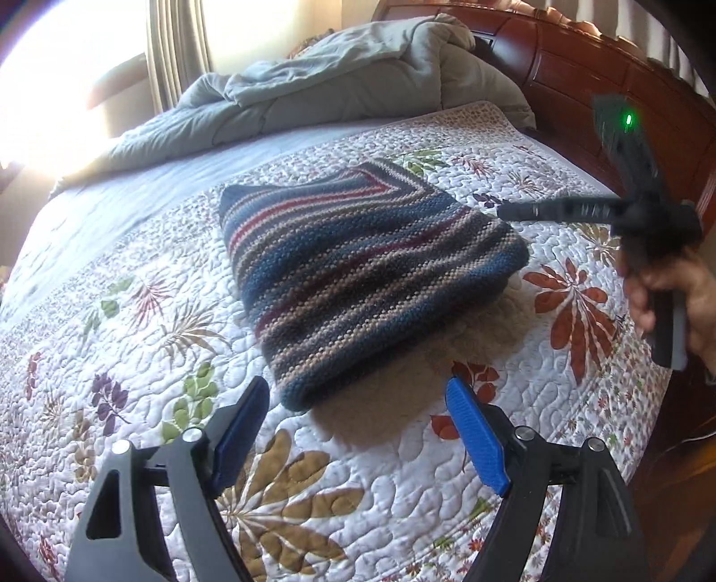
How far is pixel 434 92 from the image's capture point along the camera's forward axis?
0.568 m

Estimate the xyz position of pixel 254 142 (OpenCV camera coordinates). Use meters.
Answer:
(-0.276, -0.434, 0.603)

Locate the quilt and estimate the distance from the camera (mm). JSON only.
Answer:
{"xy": [134, 340], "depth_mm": 253}

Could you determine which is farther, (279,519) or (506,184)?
(506,184)

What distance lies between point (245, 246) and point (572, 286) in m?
0.392

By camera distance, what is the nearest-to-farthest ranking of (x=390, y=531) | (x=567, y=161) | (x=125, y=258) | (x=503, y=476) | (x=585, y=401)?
1. (x=503, y=476)
2. (x=390, y=531)
3. (x=585, y=401)
4. (x=125, y=258)
5. (x=567, y=161)

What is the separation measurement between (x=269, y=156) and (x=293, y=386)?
544 mm

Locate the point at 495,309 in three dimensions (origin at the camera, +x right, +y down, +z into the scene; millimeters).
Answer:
(146, 4, 266)

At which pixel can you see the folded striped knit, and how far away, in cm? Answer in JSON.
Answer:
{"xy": [358, 278], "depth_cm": 20.9}

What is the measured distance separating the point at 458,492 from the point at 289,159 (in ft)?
1.960

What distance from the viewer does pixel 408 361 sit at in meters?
0.238

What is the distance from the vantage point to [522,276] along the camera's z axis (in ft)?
0.955

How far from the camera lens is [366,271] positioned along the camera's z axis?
0.694 feet

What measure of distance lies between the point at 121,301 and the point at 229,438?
1.269 ft

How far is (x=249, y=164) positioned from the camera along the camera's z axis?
52.0 cm

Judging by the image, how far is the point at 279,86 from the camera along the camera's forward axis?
0.535 metres

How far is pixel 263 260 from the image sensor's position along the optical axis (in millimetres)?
212

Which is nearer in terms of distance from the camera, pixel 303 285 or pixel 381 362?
pixel 303 285

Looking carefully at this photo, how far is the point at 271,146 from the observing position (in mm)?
563
